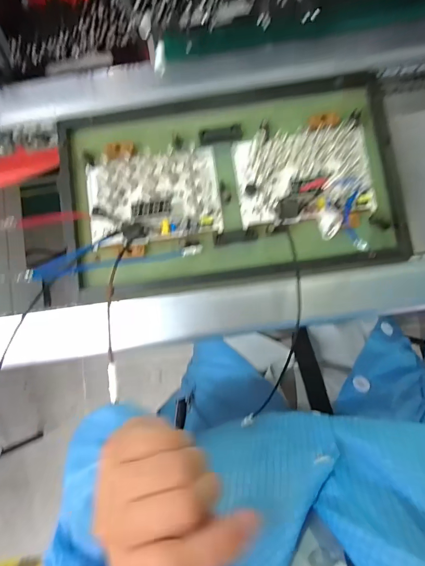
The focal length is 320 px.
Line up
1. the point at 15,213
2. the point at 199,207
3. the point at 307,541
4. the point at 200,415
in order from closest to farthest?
the point at 307,541
the point at 199,207
the point at 200,415
the point at 15,213

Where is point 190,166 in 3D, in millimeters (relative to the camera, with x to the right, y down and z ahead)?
(-24, -125, 338)

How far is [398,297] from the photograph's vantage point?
1.302ft

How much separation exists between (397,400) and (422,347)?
0.609 meters

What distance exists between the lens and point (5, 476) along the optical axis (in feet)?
3.595

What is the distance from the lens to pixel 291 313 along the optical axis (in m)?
0.424

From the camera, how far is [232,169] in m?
0.338

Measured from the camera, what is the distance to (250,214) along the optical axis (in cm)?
33.3

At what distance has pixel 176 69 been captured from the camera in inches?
14.12

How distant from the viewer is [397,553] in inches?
5.94

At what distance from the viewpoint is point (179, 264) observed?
325mm

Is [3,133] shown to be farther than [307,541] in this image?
Yes

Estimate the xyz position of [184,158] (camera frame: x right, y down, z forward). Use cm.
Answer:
(-2.9, -13.1, 33.5)

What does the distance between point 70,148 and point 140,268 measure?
0.510ft

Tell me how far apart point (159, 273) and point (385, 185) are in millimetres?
251

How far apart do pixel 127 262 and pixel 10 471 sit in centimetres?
121.6

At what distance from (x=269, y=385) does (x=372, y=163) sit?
28.3 centimetres

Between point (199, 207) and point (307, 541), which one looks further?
point (199, 207)

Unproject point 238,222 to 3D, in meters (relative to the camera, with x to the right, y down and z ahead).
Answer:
(0.027, -0.064, 0.332)

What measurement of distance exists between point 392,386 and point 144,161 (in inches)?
15.92

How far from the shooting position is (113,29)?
0.348 meters

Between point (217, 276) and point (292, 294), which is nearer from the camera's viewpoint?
point (217, 276)

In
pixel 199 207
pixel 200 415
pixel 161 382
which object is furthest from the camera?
pixel 161 382
